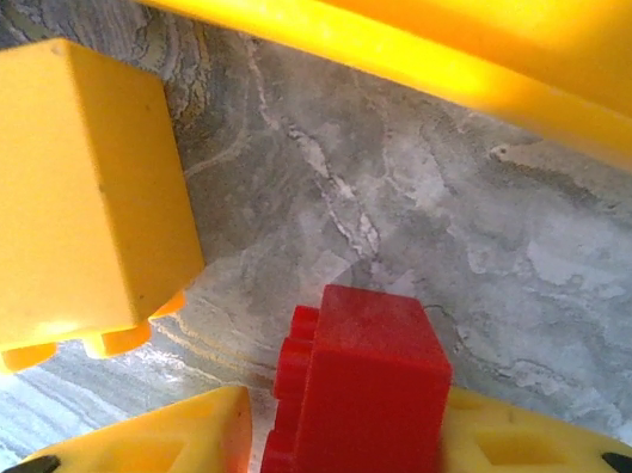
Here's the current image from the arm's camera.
The spot at [456, 467] — depth? A rough figure will do. Say it as you would aloud.
Answer:
six centimetres
How far is the spot at [517, 303] to the spot at [456, 467]? A rough figure will do. Say it as you would aloud.
Answer:
four centimetres
How far is the spot at [17, 226] from me, looking through this camera? A rough figure will do. Say it as you would aloud.
Answer:
six centimetres
The spot at [593, 382] and the spot at [1, 207]: which of them is farther from the lens?
Answer:
the spot at [593, 382]
In the actual world, the spot at [593, 382] is how far from the spot at [17, 226]? A rough figure will do. Say it as you would aloud.
Answer:
eleven centimetres
Now determine: the spot at [7, 314] or the spot at [517, 303], which is farther from the camera?
Answer:
the spot at [517, 303]
